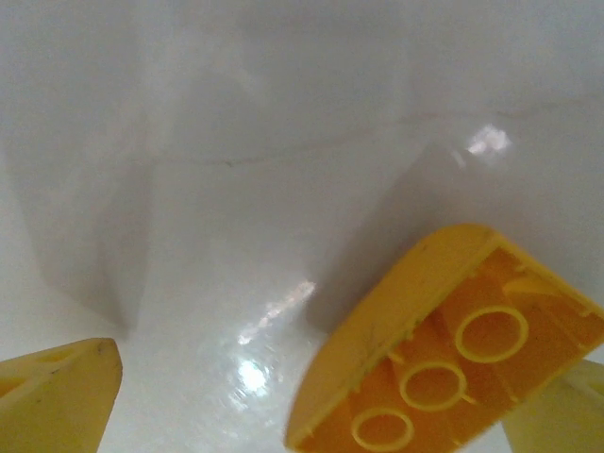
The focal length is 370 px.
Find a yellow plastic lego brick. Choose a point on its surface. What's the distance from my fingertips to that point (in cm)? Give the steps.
Where the fingertips would meet: pixel (305, 359), depth ≈ 9.4 cm
Yellow plastic lego brick: pixel (468, 326), depth ≈ 7.2 cm
Forward = object depth - fingertip depth = 7.2 - 9.4 = -2.2 cm
Right of the fingertips ≈ 3.1 cm
Down from the fingertips ≈ -1.4 cm
Total distance = √(forward² + right² + down²) = √((-2.2)² + 3.1² + (-1.4)²) = 4.1 cm
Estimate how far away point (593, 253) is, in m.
0.084
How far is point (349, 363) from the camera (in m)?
0.076
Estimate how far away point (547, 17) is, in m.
0.065
